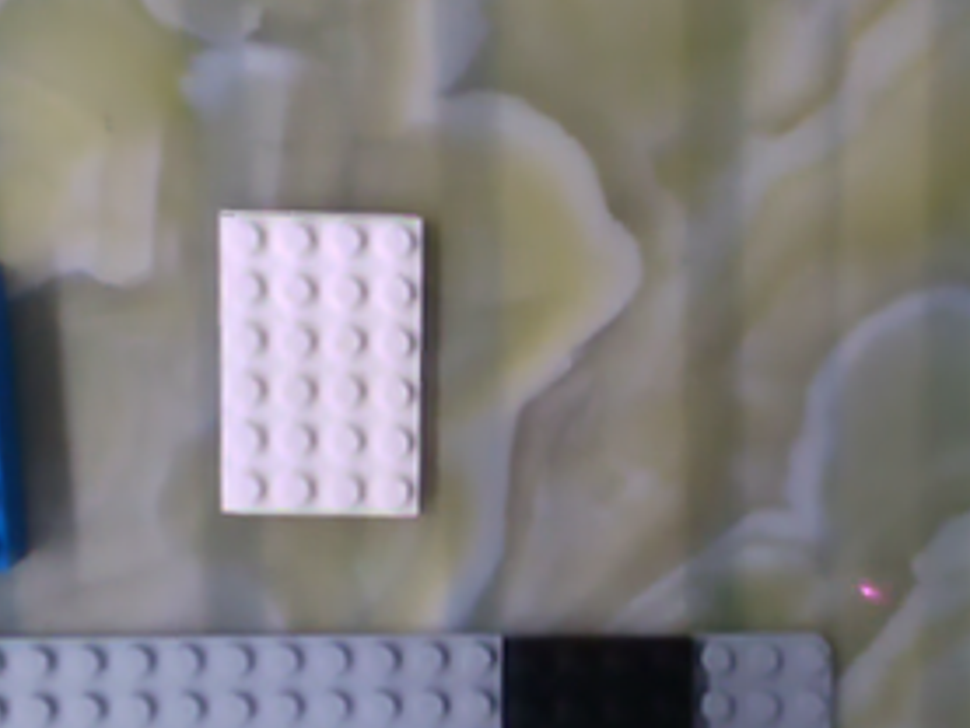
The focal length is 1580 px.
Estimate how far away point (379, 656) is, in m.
0.260
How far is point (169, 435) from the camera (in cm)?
25.8
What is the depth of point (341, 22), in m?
0.251
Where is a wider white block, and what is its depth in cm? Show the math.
Pixel: (316, 271)
Endpoints: (322, 215), (322, 512)
Apparent size = 512 − 215 = 297 px
Real size ≈ 4.8 cm
Distance from the camera = focal length × real size ÷ apparent size = 1580 × 4.8 ÷ 297 = 25.5 cm
